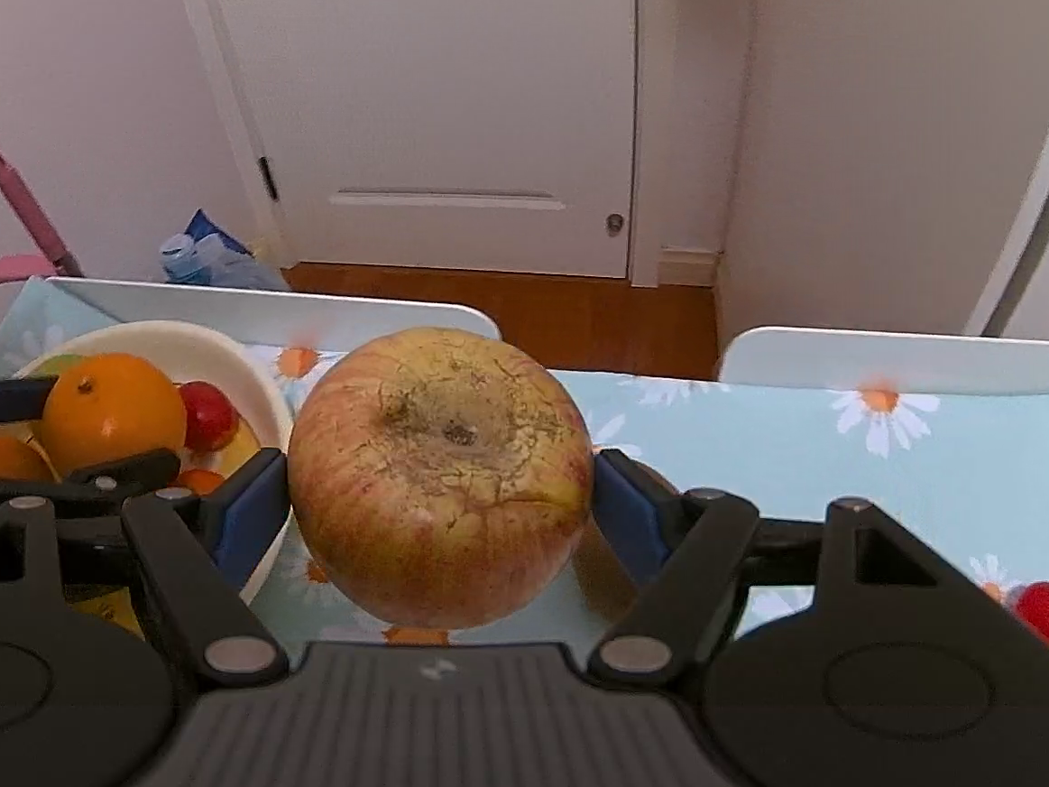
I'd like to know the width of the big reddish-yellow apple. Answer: 5.7 centimetres
